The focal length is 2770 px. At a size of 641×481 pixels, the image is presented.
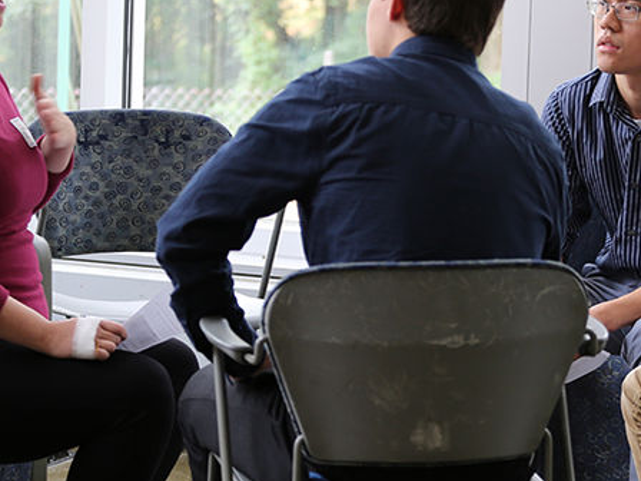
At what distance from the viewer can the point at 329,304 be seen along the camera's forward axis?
3281mm

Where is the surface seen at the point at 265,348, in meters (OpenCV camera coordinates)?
(-0.07, 0.14, 3.66)

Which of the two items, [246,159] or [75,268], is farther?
[75,268]

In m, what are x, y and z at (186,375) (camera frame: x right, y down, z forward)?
(-0.26, 0.26, 5.34)

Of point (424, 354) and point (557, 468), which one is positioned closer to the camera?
point (424, 354)

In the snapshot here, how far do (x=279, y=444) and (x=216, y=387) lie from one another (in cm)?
13

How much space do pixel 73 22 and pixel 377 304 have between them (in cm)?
592

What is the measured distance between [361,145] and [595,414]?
2324 mm

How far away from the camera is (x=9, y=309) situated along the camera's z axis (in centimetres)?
461

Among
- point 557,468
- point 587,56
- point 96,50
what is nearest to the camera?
point 557,468

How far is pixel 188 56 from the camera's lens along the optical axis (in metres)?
8.93

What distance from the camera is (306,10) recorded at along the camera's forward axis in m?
8.59

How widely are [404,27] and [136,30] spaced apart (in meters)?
5.25

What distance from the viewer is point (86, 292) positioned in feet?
28.2

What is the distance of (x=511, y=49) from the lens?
7.80 meters

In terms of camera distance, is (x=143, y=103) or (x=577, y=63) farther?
(x=143, y=103)

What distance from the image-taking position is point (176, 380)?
17.3 ft

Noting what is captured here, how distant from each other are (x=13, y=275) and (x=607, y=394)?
146 cm

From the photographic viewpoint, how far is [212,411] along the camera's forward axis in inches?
157

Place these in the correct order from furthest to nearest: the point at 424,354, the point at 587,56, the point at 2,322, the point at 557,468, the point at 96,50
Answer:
1. the point at 96,50
2. the point at 587,56
3. the point at 557,468
4. the point at 2,322
5. the point at 424,354

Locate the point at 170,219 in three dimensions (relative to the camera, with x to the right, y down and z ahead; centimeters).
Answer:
(-20, -3, 370)

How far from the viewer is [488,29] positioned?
12.7 ft

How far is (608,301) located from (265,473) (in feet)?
7.21
